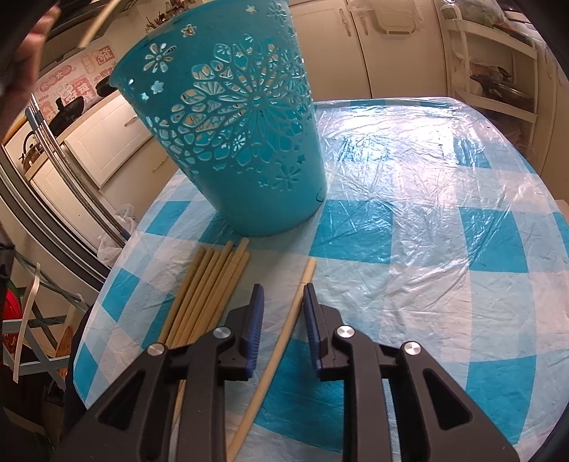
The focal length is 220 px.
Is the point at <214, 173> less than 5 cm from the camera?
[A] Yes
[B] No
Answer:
B
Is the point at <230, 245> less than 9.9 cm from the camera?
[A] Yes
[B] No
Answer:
B
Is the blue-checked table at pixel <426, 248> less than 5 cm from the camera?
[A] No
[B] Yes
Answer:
A
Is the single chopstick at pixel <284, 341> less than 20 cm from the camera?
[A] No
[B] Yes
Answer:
B
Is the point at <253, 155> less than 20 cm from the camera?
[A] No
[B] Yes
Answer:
B
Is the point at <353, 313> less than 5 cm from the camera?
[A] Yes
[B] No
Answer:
B
